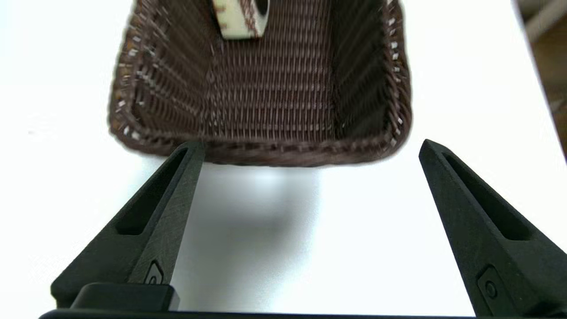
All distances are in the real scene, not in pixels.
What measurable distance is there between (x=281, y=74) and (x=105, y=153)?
19.1 cm

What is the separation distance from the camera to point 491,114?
32.2cm

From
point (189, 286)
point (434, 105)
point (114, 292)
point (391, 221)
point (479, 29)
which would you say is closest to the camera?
point (114, 292)

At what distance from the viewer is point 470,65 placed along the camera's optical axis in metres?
0.344

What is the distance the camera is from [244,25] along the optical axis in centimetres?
27.6

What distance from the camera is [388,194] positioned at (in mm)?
281

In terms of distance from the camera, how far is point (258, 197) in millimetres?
271

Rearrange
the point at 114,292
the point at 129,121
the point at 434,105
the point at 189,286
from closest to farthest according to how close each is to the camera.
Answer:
the point at 114,292 < the point at 129,121 < the point at 189,286 < the point at 434,105

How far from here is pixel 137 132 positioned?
0.174 m

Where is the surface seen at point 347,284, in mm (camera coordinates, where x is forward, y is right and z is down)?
(251, 53, 105)

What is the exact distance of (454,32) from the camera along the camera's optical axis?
14.18 inches

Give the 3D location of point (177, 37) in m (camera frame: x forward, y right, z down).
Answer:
(0.238, -0.090, -0.104)

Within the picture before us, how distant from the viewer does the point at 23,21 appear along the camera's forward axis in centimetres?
32.0

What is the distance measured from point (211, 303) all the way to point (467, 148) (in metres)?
0.295

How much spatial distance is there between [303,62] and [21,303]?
328mm

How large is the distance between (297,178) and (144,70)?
15.8 cm

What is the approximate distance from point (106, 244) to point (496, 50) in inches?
17.58

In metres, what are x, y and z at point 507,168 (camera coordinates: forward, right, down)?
(0.301, 0.234, 0.005)

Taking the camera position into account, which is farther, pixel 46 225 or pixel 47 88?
pixel 47 88

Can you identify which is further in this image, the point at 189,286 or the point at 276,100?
the point at 276,100

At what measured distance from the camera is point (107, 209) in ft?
0.845

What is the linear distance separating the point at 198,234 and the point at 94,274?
19.5 cm

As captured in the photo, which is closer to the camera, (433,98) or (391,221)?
(391,221)
